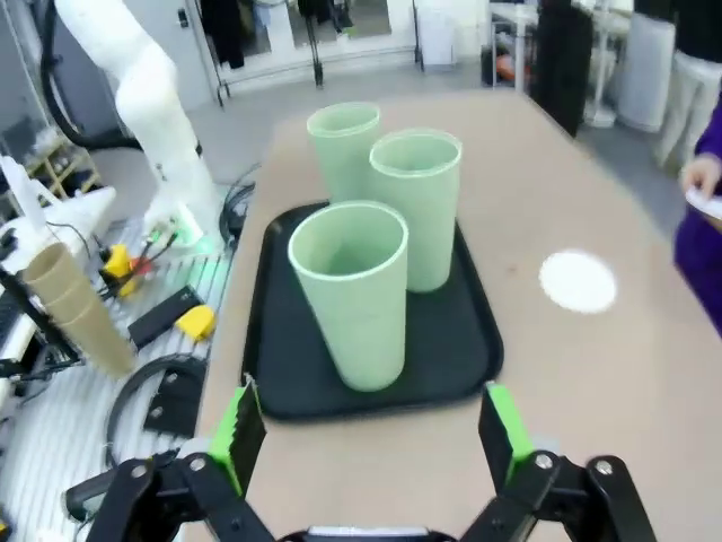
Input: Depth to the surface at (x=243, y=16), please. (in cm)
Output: 308.4
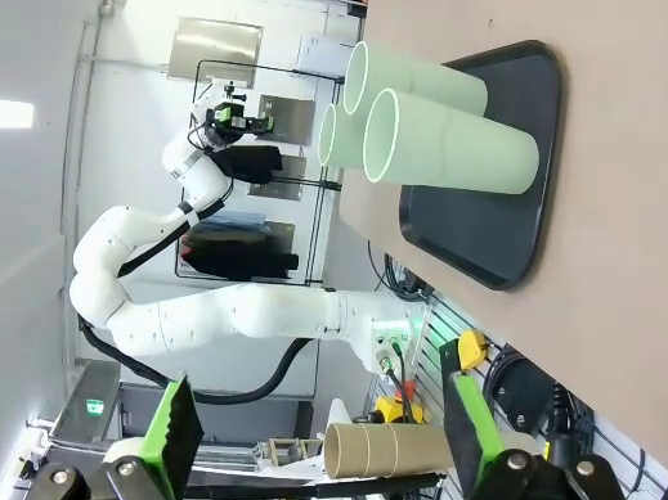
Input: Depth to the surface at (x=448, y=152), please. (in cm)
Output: 39.6
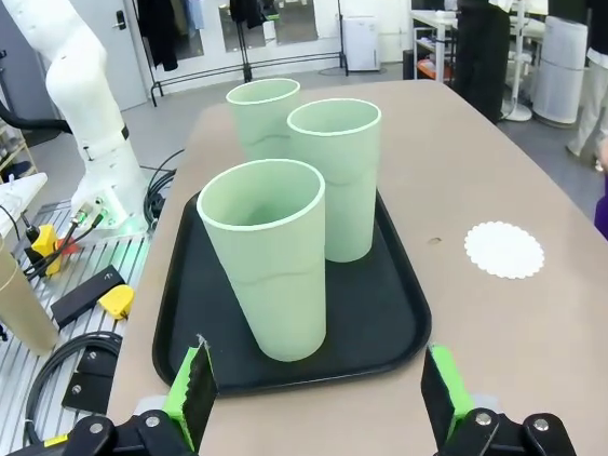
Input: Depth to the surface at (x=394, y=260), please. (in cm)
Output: 41.2
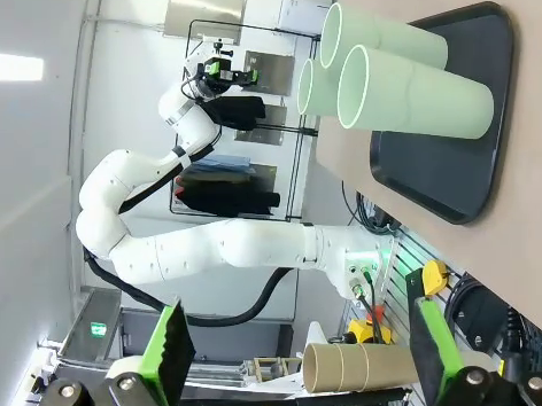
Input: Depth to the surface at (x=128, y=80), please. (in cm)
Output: 395.4
